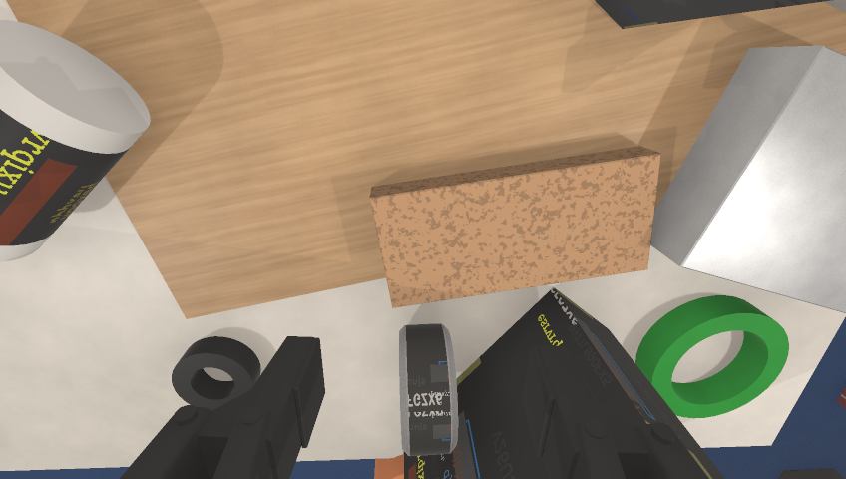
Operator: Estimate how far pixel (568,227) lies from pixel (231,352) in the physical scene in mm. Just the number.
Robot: 254
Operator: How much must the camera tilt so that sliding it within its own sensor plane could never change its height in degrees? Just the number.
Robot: 25
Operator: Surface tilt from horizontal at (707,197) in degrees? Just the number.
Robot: 90
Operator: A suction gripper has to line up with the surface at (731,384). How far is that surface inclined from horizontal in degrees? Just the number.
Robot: 90
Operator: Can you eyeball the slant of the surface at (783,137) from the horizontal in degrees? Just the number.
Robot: 0
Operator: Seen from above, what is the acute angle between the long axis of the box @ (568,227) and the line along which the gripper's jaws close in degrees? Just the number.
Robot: 9
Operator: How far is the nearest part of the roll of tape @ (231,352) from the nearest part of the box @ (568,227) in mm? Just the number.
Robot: 123
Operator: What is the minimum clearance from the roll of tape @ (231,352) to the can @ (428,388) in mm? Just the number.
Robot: 112
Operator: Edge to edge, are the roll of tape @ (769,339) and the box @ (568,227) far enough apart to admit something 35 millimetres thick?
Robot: Yes
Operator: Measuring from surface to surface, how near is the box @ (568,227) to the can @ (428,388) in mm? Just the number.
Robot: 16
